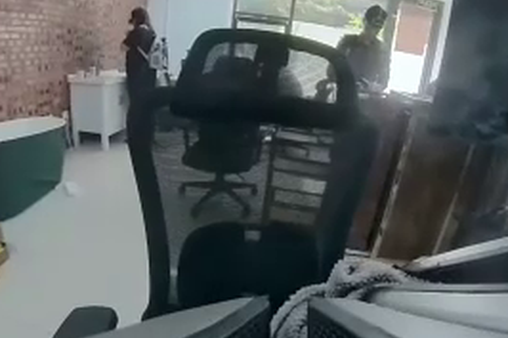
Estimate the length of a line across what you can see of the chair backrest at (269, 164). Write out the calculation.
Actual span ≈ 47.4 cm
Opposite edges: (136, 178), (371, 155)
Apparent span = √((371 − 136)² + (178 − 155)²) = 236 px
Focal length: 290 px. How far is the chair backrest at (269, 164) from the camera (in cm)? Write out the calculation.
Depth = focal length × actual span ÷ apparent span = 290 × 47.4 ÷ 236 = 58.2 cm
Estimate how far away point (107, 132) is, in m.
2.799
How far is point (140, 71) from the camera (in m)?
2.919
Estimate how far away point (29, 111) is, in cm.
210.6
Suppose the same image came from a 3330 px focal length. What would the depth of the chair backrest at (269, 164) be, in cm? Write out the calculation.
Depth = focal length × actual span ÷ apparent span = 3330 × 47.4 ÷ 236 = 668.8 cm
